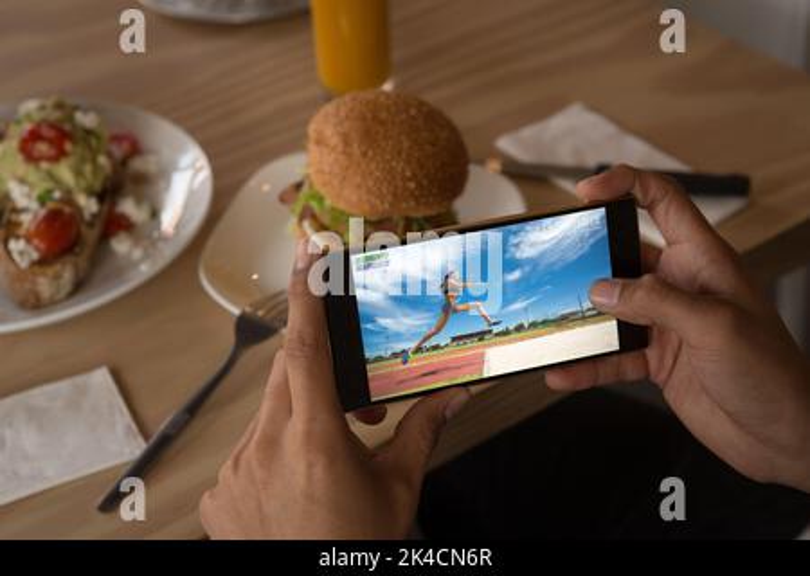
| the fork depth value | 0.991 metres |
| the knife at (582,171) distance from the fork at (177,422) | 0.340 metres |
